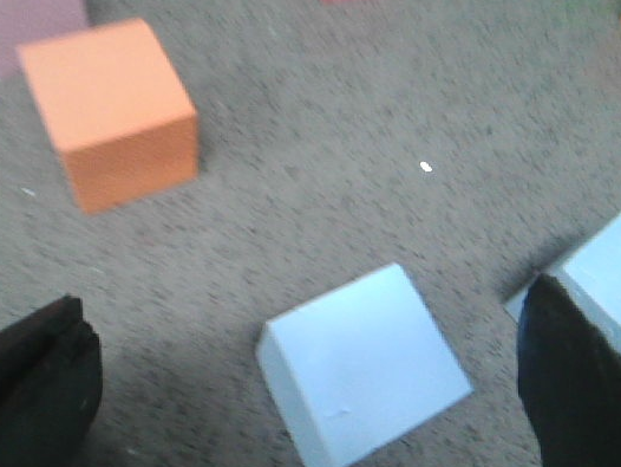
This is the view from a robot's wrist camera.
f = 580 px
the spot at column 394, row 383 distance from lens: 9 in
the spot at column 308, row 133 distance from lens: 13 in
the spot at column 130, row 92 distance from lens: 10 in
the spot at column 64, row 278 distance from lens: 11 in
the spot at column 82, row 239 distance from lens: 11 in
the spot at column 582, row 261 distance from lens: 10 in
